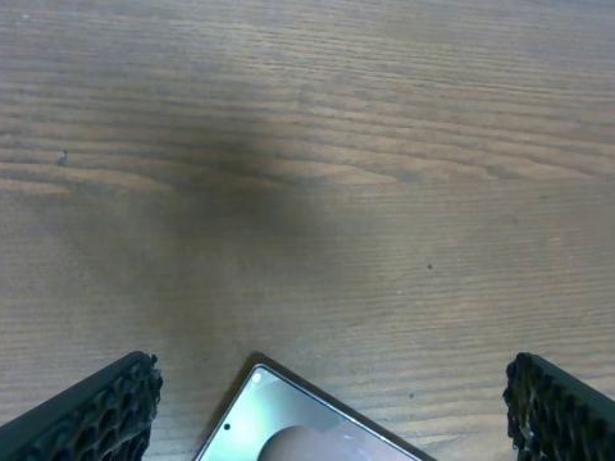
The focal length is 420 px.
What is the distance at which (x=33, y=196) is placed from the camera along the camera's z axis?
0.879 feet

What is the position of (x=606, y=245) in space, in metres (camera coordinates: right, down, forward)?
(0.248, 0.012, 0.325)

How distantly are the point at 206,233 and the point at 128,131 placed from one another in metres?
0.090

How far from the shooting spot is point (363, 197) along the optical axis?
303mm

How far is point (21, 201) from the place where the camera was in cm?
26.6

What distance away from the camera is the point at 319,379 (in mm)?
259

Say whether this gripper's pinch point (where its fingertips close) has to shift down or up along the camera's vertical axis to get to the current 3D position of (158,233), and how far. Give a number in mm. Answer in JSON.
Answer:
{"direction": "up", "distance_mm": 32}

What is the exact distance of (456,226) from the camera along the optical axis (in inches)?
12.12

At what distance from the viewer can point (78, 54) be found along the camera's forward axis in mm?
303

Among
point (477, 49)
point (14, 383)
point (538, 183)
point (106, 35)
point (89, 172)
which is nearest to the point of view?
point (14, 383)

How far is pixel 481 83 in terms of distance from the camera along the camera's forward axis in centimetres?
35.6

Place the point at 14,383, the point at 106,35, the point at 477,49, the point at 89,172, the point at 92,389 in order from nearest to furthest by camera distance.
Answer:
the point at 92,389, the point at 14,383, the point at 89,172, the point at 106,35, the point at 477,49

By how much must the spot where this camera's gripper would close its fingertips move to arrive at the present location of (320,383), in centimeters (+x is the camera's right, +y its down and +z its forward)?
(0.3, 6.2, 16.4)

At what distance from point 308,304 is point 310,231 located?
5.0cm

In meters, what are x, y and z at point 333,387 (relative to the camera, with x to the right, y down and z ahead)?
(0.017, 0.098, 0.259)

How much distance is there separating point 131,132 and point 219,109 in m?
0.062

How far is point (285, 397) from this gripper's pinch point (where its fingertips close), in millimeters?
164

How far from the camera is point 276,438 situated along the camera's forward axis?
238 millimetres

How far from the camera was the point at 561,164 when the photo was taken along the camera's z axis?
0.343m

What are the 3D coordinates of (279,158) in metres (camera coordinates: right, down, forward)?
(-0.019, -0.052, 0.303)

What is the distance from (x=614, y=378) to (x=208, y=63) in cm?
38.3

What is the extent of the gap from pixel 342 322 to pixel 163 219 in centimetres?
13.4

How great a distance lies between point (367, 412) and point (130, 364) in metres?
0.204

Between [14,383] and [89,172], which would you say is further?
[89,172]

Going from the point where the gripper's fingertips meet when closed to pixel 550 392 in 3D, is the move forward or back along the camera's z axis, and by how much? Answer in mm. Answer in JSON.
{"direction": "back", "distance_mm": 17}

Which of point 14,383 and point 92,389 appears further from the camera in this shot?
point 14,383
